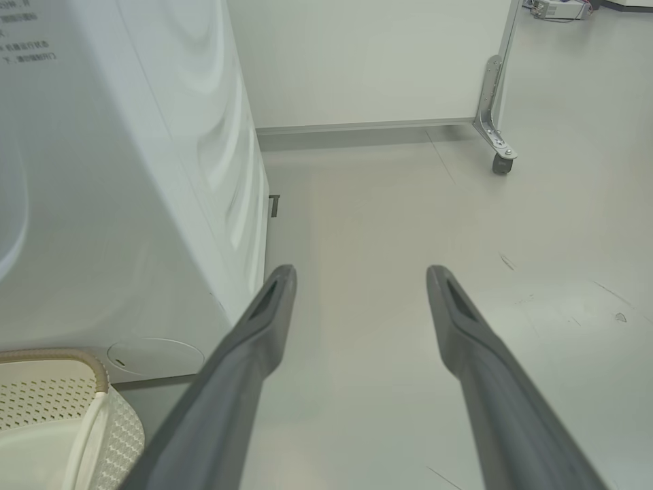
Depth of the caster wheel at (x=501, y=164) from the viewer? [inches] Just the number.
30.0
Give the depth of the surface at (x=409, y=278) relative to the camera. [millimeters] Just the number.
574
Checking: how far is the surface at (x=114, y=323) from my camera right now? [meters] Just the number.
0.346
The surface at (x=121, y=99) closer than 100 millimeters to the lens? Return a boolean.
False
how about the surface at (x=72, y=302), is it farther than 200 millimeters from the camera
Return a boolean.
True
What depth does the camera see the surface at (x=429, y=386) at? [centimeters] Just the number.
44.0
